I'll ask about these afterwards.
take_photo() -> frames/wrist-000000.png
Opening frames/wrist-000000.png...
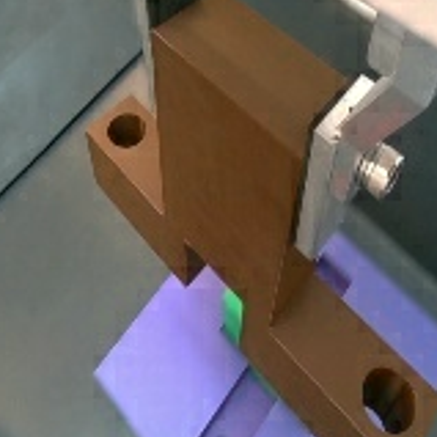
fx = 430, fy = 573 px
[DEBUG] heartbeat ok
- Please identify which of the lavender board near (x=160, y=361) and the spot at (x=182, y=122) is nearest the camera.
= spot at (x=182, y=122)
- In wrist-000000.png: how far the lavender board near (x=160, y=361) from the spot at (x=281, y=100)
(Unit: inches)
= 11.5
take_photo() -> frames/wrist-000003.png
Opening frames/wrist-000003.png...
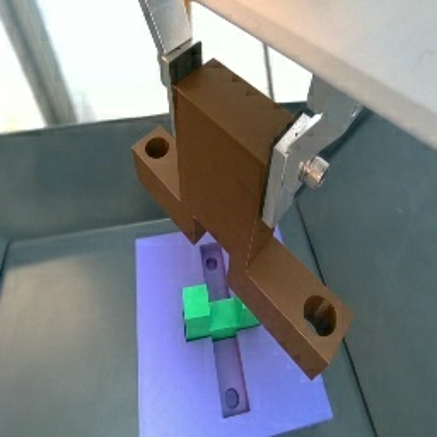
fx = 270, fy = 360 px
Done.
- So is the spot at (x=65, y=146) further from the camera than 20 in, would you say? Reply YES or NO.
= NO
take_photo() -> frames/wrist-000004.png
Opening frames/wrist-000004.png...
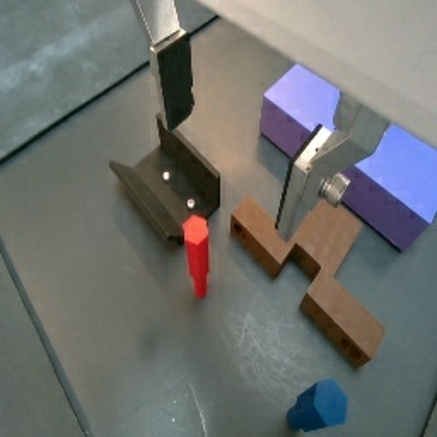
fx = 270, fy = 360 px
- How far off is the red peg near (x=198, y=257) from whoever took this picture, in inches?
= 9.2
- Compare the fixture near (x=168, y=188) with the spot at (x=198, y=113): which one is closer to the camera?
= fixture near (x=168, y=188)
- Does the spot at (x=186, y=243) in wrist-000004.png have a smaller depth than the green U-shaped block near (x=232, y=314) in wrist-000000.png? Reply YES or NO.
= YES
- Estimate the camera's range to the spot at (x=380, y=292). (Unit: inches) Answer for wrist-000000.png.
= 15.6
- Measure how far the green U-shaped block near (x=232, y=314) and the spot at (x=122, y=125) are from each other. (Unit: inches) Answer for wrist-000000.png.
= 6.5
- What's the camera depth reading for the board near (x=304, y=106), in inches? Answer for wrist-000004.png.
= 14.3
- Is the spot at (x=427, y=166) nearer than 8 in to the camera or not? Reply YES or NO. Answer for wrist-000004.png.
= NO
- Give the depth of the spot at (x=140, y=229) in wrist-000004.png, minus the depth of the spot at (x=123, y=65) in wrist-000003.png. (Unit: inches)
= -2.9
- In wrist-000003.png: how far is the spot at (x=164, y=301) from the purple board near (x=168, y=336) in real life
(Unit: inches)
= 1.5
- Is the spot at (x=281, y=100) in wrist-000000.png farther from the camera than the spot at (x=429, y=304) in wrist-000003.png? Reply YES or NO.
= NO
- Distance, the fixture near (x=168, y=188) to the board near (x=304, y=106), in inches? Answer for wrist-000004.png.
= 8.0
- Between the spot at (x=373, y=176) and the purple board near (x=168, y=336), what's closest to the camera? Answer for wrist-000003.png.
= purple board near (x=168, y=336)
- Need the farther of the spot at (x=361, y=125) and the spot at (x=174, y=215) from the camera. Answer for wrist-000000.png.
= spot at (x=174, y=215)
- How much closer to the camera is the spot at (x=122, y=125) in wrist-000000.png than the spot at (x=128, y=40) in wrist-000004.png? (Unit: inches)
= 9.6
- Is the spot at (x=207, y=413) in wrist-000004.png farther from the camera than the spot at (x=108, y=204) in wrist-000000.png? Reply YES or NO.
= NO
